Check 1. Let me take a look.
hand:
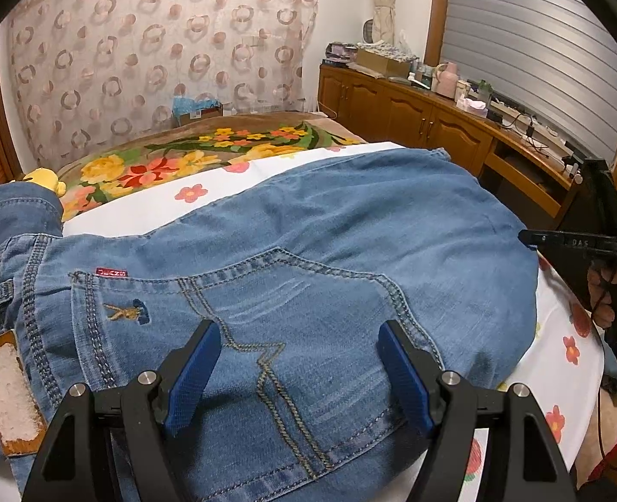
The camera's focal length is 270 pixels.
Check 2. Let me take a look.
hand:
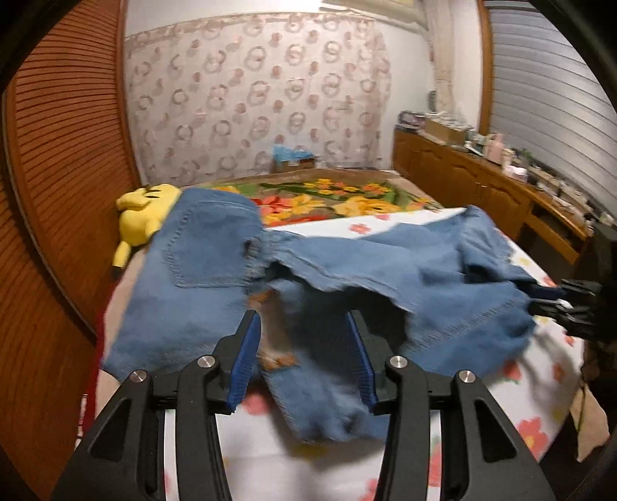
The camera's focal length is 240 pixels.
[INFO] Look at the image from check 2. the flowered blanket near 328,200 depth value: 108.1 cm
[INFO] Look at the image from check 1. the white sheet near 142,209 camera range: 23.1 cm
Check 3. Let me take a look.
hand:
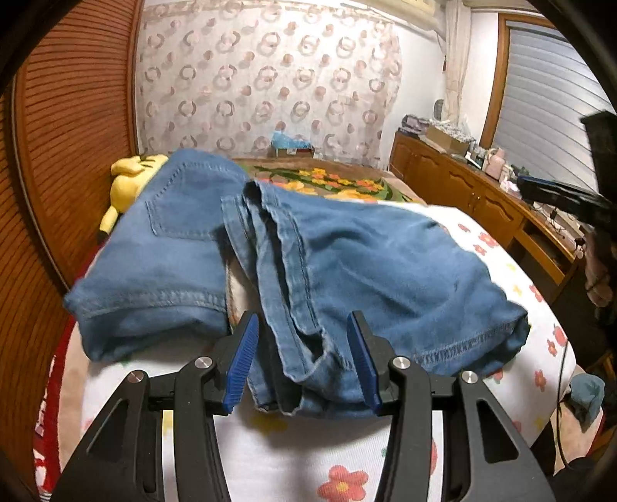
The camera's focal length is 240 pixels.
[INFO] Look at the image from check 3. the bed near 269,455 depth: 12.5 cm
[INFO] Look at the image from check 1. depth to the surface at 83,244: 13.8 cm
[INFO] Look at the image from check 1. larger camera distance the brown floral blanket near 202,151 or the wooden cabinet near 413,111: the wooden cabinet
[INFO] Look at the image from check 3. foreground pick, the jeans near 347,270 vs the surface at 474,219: the jeans near 347,270
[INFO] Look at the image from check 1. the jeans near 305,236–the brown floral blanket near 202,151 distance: 90.8 cm
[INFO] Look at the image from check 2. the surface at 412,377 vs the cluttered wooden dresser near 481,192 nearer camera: the surface at 412,377
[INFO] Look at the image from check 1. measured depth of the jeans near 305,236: 19.1 cm
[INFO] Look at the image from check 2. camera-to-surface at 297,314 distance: 19.0 cm
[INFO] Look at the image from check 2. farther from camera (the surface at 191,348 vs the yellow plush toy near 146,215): the yellow plush toy near 146,215
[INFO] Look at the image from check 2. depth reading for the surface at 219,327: 20.0 cm
